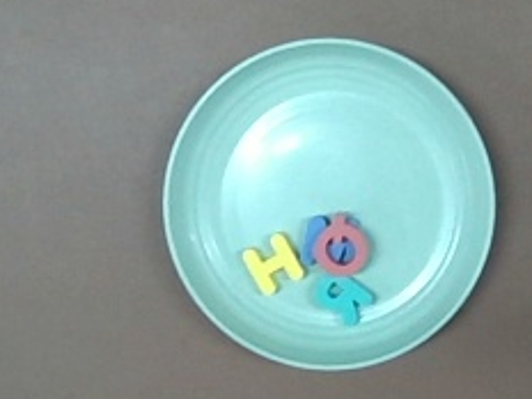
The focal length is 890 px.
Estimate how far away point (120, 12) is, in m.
0.55
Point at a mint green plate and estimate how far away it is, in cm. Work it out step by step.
Location: (322, 127)
Edges: (163, 204), (494, 204)
Apparent size = 494 - 163 = 331 px
Physical size ≈ 20.0 cm
Distance from the camera = focal length * physical size / apparent size = 890 * 20.0 / 331 = 53.8 cm
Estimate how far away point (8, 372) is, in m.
0.59
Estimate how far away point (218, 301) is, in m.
0.56
